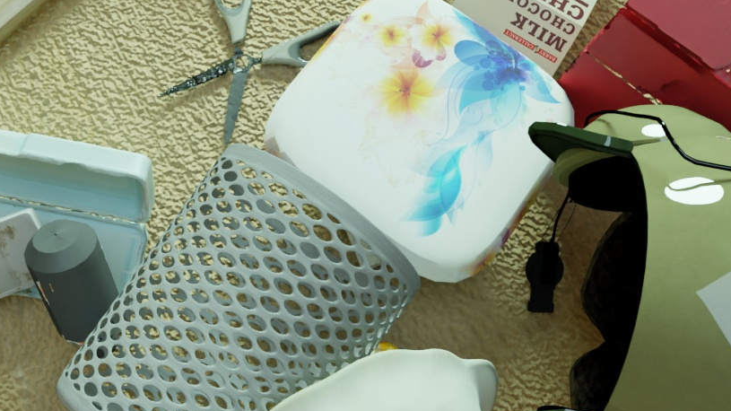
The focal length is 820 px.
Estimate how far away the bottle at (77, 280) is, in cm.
54.0
